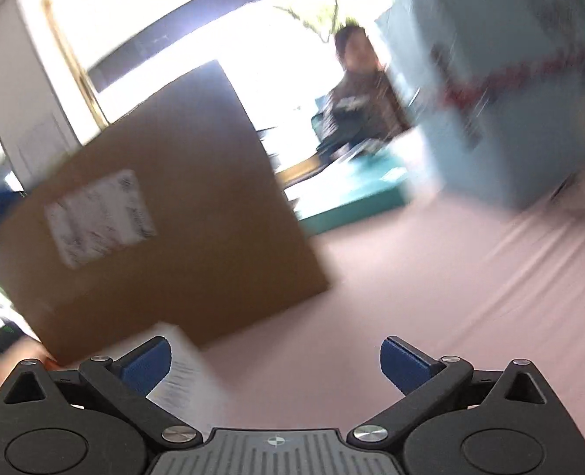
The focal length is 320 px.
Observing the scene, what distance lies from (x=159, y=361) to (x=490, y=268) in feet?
0.939

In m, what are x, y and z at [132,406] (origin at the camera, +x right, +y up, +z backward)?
(-0.036, -0.038, -0.060)

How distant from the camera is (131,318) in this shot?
1.164 feet

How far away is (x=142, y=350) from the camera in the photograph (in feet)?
0.351

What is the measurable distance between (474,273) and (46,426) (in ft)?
1.055

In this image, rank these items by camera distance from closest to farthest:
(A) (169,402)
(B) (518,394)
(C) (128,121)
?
1. (B) (518,394)
2. (A) (169,402)
3. (C) (128,121)

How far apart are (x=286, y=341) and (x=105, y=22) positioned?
335.5 centimetres

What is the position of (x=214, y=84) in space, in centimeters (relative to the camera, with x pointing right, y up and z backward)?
(-7.5, 15.4, -29.3)

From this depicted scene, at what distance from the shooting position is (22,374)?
0.060 metres

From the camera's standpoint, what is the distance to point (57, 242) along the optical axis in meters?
0.315

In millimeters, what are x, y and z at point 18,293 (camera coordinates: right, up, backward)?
(-374, -69, -325)

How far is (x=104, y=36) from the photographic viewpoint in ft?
7.890

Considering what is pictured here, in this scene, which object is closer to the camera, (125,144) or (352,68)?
(125,144)

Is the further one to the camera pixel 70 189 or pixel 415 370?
pixel 70 189

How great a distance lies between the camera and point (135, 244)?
327 millimetres

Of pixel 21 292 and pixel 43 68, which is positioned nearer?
pixel 21 292

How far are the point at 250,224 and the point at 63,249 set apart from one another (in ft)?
0.757

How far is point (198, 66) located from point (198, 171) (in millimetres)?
110

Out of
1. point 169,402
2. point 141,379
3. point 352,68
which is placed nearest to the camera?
point 141,379

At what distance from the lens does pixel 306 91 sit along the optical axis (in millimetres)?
3357

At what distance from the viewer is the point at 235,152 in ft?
1.026

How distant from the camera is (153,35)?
9.067 ft

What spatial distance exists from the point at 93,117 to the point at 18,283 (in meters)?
1.750
